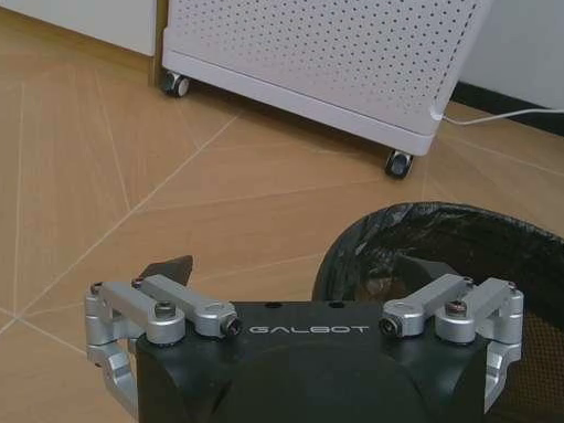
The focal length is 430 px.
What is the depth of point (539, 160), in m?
0.996
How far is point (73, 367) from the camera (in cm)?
42.4
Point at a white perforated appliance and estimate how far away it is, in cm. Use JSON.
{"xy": [333, 8], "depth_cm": 71.4}
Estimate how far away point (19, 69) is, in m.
0.902
